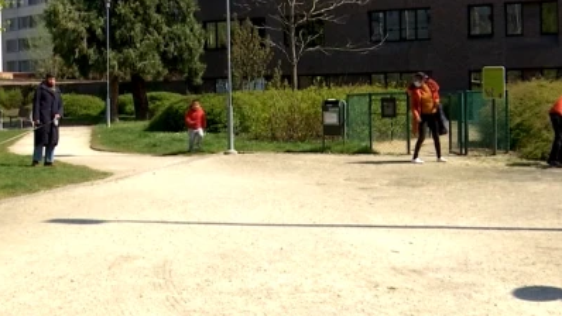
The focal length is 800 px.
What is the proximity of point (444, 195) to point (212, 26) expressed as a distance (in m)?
33.4

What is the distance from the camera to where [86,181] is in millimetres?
14323

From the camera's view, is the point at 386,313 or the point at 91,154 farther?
the point at 91,154

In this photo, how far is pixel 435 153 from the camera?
17.4 metres

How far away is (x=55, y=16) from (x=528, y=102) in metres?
23.8

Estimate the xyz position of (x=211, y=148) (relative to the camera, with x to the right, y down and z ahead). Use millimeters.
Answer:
(-1757, -237, 20158)

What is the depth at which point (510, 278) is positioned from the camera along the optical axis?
6.72 metres

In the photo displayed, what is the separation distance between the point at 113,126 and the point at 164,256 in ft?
80.8

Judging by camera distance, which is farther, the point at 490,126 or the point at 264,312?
the point at 490,126

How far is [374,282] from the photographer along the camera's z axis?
6691 mm

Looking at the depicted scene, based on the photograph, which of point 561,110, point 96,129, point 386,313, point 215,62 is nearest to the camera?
point 386,313

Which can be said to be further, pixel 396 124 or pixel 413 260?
pixel 396 124

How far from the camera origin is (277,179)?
13874mm

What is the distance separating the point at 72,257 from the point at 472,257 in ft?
12.6

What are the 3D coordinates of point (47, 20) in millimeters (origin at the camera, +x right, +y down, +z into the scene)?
(-10563, -6226, 35960)

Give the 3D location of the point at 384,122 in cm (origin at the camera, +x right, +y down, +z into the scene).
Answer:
(258, -90, 1989)

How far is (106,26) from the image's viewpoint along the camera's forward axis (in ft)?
116

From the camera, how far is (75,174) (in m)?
15.1

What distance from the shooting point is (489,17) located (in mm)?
37297

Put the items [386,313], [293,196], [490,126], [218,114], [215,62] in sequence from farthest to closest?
1. [215,62]
2. [218,114]
3. [490,126]
4. [293,196]
5. [386,313]

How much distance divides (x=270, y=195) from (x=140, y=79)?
26.7 meters

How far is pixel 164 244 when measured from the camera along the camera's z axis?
8364 mm

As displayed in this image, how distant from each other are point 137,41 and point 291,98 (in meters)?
16.8
